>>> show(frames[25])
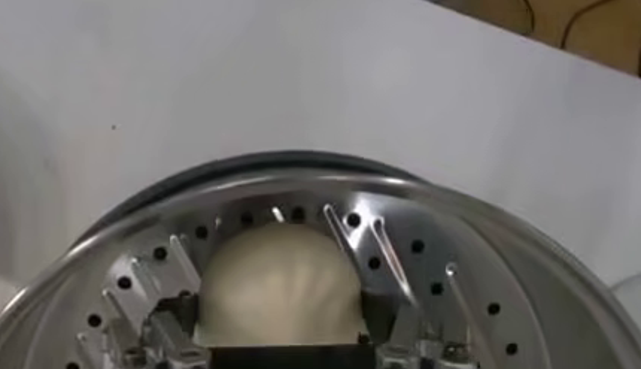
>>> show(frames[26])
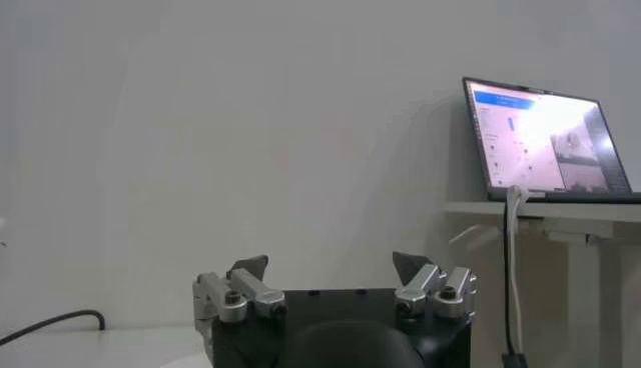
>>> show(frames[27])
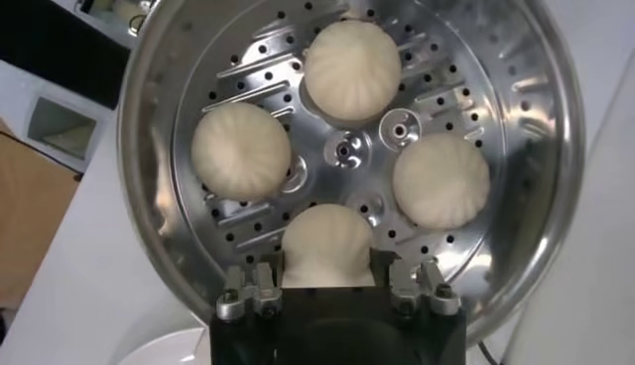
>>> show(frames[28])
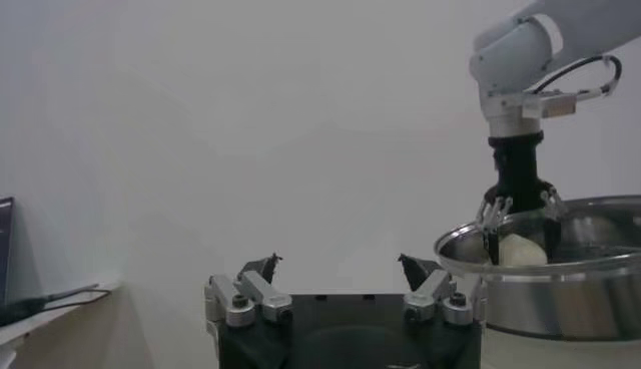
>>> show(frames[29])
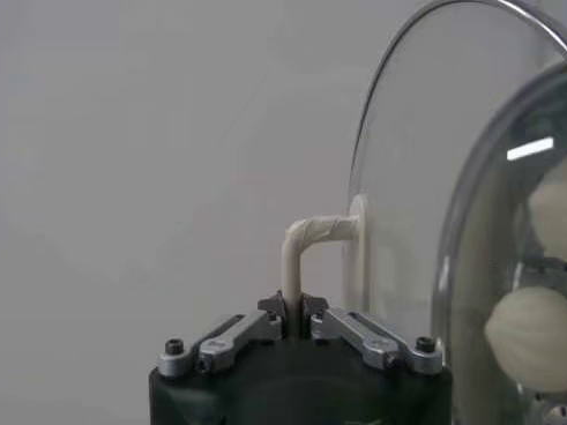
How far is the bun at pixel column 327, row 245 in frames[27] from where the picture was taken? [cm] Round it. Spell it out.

Twenty-three centimetres.

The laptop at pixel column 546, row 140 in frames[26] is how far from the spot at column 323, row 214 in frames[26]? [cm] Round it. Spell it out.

Forty-eight centimetres.

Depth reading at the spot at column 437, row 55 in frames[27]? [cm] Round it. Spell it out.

Twenty-eight centimetres.

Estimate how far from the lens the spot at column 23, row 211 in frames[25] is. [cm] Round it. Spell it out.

Thirty-six centimetres.

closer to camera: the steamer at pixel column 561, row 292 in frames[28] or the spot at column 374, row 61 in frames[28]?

The steamer at pixel column 561, row 292 in frames[28].

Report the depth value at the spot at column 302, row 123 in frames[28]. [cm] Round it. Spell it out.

Sixty-nine centimetres.

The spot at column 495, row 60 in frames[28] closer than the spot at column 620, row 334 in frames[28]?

No.

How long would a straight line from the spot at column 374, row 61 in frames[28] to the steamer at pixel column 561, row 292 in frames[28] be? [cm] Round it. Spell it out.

Fifty-three centimetres.

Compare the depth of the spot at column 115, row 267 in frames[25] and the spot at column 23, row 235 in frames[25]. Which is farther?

The spot at column 23, row 235 in frames[25].

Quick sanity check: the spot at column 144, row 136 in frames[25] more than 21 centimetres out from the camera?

Yes.

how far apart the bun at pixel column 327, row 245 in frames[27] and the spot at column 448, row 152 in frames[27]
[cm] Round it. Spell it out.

Eleven centimetres.

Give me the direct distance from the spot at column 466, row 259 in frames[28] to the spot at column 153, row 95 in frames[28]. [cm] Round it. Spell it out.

Sixty-nine centimetres.

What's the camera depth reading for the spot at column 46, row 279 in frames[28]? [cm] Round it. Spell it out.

Seventy-six centimetres.

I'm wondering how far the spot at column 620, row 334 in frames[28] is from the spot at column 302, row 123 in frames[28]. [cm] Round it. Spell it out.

Fifty-seven centimetres.

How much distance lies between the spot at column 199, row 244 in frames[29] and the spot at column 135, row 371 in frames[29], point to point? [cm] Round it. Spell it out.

Twenty centimetres.

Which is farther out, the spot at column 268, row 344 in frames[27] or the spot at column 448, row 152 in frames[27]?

The spot at column 448, row 152 in frames[27].

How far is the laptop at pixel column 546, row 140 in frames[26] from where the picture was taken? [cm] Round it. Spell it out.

Sixty-seven centimetres.

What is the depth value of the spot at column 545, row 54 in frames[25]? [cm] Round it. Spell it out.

Forty centimetres.

